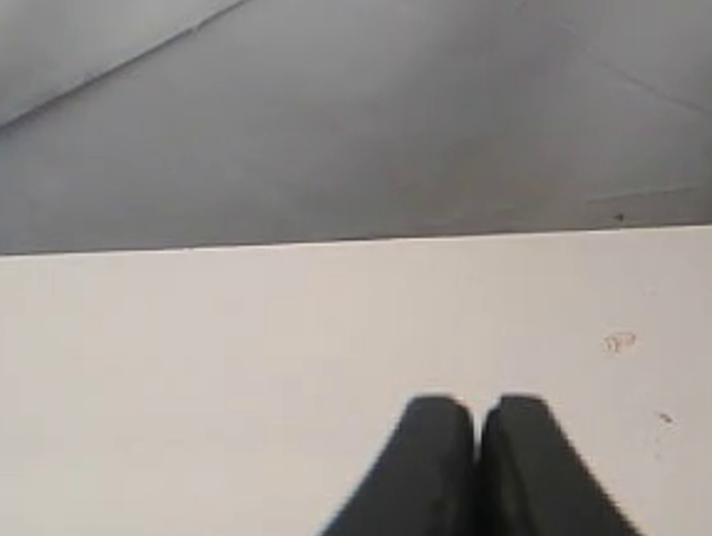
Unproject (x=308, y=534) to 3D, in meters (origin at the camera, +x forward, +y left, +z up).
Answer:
(0.470, 0.017, -0.100)

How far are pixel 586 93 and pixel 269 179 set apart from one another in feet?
0.85

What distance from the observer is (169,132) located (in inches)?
37.38

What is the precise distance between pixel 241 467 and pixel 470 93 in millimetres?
490

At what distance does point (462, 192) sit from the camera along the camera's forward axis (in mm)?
970

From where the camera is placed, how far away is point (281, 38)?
91.3 cm

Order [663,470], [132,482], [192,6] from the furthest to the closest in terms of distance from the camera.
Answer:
[192,6]
[132,482]
[663,470]

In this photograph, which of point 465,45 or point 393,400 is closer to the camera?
point 393,400

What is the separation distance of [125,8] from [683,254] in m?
0.47

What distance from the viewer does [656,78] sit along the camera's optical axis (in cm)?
92.2

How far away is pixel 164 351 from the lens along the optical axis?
60.9 cm

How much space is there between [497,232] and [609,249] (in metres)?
0.33

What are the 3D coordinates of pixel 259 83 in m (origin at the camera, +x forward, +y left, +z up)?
(0.930, 0.073, 0.140)

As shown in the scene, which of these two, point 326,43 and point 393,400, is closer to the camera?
point 393,400

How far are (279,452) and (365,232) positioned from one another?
0.48 meters

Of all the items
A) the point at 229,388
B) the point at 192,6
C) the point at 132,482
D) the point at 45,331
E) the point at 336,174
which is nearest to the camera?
the point at 132,482

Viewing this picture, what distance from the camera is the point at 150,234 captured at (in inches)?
39.03

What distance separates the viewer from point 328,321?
617 millimetres

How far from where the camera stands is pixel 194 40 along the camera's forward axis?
3.000ft

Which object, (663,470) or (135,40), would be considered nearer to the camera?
(663,470)

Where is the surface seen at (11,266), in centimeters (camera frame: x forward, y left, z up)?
(71.7, 19.4, 0.1)

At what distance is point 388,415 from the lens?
1.760 ft
